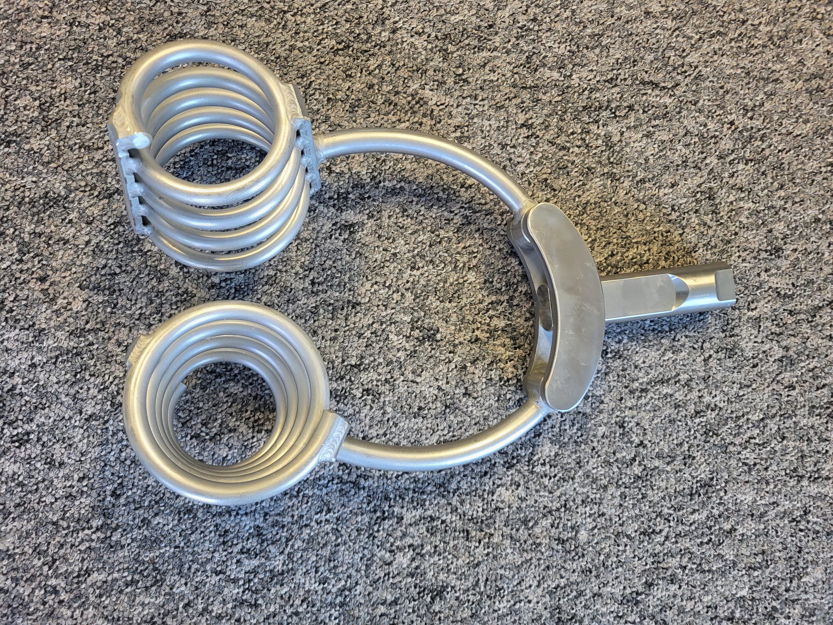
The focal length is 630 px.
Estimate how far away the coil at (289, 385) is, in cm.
38.3
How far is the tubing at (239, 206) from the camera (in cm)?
30.4
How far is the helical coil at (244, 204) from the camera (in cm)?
30.4
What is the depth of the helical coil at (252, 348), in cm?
38.3
